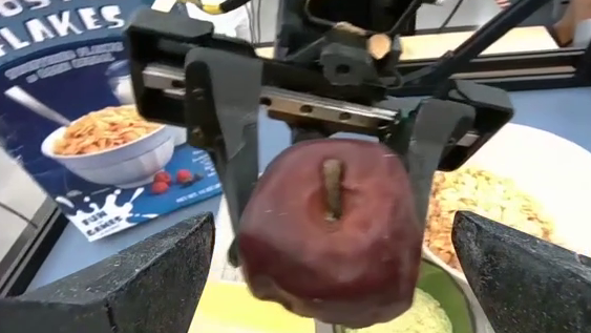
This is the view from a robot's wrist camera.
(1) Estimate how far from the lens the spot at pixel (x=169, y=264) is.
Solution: About 78mm.
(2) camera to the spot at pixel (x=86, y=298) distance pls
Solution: About 58mm.
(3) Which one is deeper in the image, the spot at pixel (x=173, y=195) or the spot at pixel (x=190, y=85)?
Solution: The spot at pixel (x=173, y=195).
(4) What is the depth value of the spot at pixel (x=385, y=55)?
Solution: About 164mm.
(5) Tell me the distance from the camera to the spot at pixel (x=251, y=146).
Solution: About 133mm.
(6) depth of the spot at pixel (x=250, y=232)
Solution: About 101mm.
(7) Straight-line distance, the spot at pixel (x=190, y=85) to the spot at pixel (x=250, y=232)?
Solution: About 78mm.
